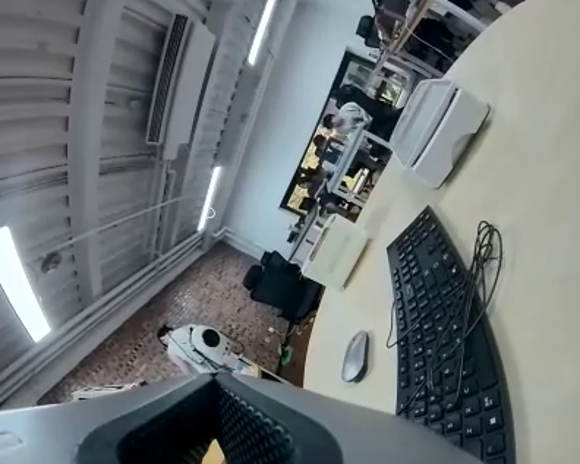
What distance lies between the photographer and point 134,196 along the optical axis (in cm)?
239.4

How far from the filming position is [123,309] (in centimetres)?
236.1

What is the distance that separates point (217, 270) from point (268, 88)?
3.67m

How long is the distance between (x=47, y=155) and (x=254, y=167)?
3.63 meters

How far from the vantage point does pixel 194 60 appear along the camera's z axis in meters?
1.99

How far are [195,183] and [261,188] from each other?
1386mm

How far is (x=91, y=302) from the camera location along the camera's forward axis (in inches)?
74.98

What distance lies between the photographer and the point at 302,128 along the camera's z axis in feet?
13.83

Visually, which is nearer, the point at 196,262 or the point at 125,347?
the point at 125,347

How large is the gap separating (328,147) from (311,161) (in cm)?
135.8

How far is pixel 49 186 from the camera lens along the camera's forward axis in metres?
1.19

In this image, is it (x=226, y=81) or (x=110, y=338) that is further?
(x=226, y=81)

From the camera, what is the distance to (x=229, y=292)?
386.1cm

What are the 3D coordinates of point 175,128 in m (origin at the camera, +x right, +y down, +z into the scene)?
(-1.229, -1.245, 2.236)

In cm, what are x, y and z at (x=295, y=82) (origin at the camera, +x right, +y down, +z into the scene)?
(23.0, -275.8, 393.2)

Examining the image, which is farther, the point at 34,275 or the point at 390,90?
the point at 390,90

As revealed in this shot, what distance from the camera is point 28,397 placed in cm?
80.7

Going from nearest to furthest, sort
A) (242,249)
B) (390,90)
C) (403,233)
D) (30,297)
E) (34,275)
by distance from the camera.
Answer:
(403,233) → (30,297) → (34,275) → (390,90) → (242,249)

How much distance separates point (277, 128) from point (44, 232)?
4068 millimetres

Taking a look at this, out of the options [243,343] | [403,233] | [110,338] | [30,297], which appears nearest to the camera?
[403,233]

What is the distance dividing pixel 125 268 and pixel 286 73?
174.65 inches

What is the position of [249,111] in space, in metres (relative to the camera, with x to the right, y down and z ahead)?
(-0.610, -2.151, 3.777)

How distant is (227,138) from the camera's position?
4008 millimetres
